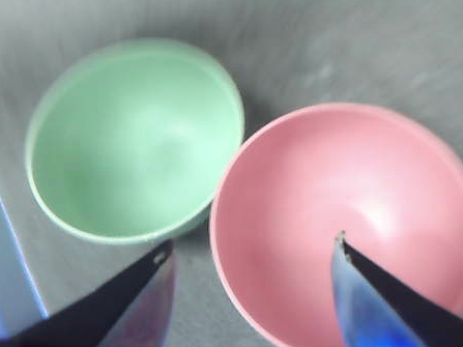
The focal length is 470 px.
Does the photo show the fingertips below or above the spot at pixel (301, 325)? In the photo, the fingertips are above the spot at pixel (301, 325).
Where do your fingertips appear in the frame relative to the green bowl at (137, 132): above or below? In the frame, the fingertips are below the green bowl at (137, 132).
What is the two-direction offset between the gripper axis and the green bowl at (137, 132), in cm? Go 9.4 centimeters to the left and 4.2 centimeters down.
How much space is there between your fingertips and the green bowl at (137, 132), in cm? About 26.5 centimeters straight-line.
